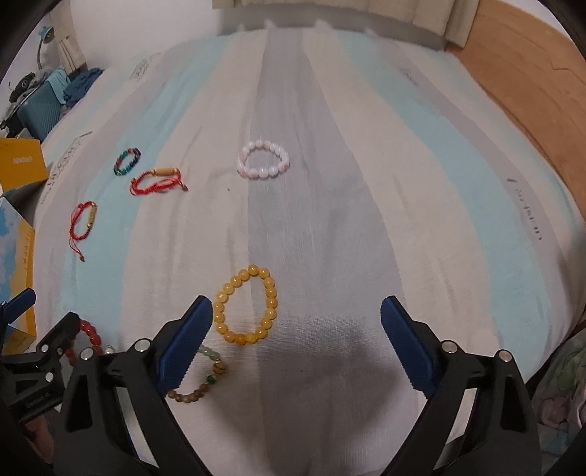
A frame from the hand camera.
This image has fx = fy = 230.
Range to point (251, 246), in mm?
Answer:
217
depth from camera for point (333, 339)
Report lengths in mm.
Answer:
180
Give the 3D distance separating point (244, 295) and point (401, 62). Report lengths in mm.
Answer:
945
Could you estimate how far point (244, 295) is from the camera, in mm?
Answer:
194
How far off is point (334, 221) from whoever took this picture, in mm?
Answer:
235
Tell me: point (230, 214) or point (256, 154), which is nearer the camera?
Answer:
point (230, 214)
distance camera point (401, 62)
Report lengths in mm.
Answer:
602
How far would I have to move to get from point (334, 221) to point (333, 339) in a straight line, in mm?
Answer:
119
